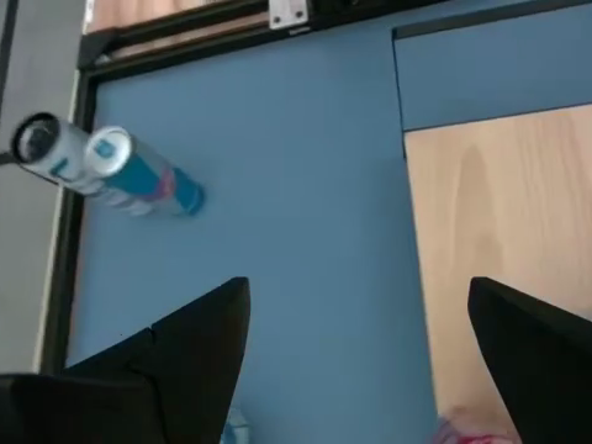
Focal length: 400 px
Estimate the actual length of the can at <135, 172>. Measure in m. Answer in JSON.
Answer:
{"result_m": 0.137}
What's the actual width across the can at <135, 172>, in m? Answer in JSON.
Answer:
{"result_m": 0.049}
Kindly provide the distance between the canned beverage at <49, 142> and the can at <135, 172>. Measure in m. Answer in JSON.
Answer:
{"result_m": 0.081}
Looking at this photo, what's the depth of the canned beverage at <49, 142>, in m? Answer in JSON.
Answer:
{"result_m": 0.373}
